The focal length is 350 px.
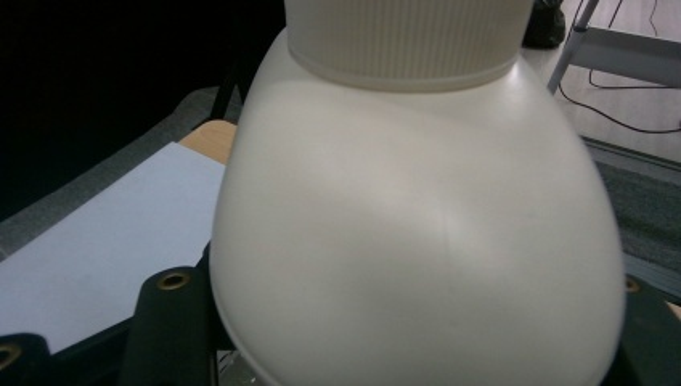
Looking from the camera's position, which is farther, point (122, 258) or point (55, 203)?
point (55, 203)

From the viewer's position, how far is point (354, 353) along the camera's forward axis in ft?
0.187

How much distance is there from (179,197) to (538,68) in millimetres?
1976

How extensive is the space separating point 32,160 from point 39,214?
200mm

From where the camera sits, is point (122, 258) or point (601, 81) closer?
point (122, 258)

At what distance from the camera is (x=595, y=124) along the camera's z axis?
147.9 cm

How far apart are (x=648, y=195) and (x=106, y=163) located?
6.651ft

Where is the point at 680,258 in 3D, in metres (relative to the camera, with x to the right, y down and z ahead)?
(1.045, 0.201, 1.067)

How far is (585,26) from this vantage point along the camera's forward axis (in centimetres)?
124.1

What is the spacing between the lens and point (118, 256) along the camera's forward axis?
13.37 inches

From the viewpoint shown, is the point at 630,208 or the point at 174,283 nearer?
the point at 174,283

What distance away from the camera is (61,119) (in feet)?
3.808

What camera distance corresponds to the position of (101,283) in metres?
0.320

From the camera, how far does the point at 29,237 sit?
1154 millimetres

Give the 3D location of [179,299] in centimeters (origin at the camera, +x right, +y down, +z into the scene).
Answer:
(-3.4, 2.3, 7.4)

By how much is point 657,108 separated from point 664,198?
1.949 ft

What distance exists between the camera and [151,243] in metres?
0.348
